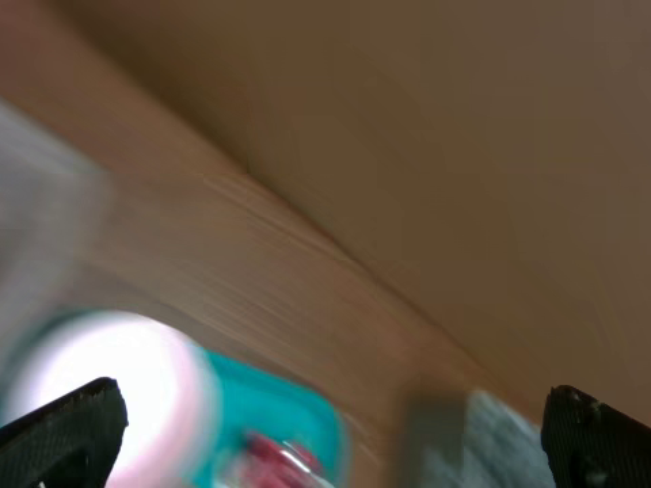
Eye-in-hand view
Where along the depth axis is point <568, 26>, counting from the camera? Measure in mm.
Maybe 257 millimetres.
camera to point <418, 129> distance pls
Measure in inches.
Point <418, 129> sits about 14.1 inches away.
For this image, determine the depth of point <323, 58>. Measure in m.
The camera is 0.326 metres from point <323, 58>.
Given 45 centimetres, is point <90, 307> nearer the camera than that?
yes
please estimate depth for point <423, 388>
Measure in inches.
Maybe 23.1 inches.
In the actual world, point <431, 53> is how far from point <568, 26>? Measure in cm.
Straight line: 8.3 centimetres.
